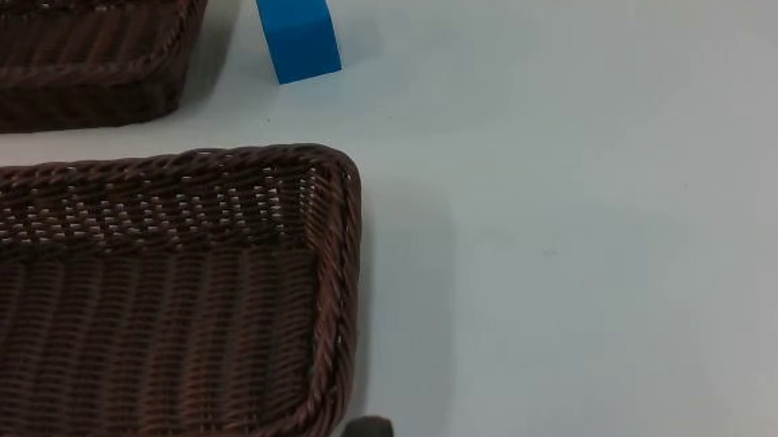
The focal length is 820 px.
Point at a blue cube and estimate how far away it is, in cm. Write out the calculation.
Location: (297, 31)
Edge pixels: (265, 39), (332, 23)
Apparent size = sqrt((332 - 265)^2 + (39 - 23)^2) = 69 px
Real size: about 4.9 cm
Depth = focal length * real size / apparent size = 820 * 4.9 / 69 = 58.2 cm
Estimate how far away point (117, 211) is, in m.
0.49
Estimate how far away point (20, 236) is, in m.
0.51
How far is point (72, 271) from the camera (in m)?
0.50
